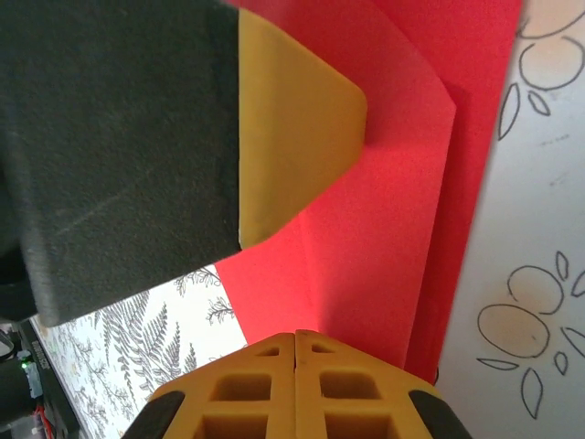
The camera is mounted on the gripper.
Question: So how far away from us is the sheet at (393, 228) in this picture? Answer in cm. Roughly is fine.
Answer: 9 cm

Question: So how far away from us is point (547, 207) in this picture? Answer in cm. Roughly is fine.
Answer: 7 cm

Question: So how far away from us is point (154, 338) in this picture? Answer in cm. Roughly is fine.
Answer: 19 cm

Question: So how far away from us is point (214, 384) in this picture? Answer in cm. Roughly is fine.
Answer: 7 cm

